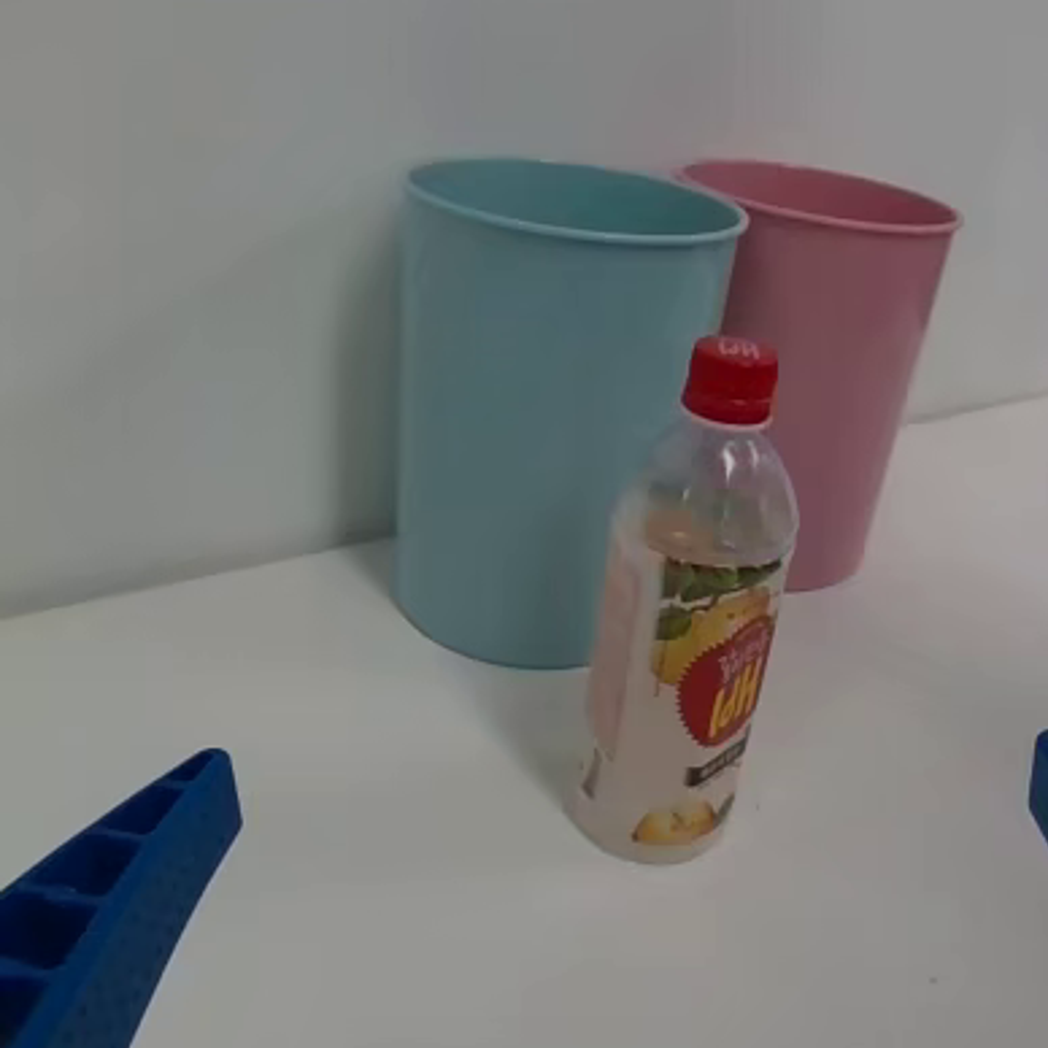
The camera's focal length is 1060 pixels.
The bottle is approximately 6.6cm in width.
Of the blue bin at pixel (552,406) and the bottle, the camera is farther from the blue bin.
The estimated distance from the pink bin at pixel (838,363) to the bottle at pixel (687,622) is 23.7cm.
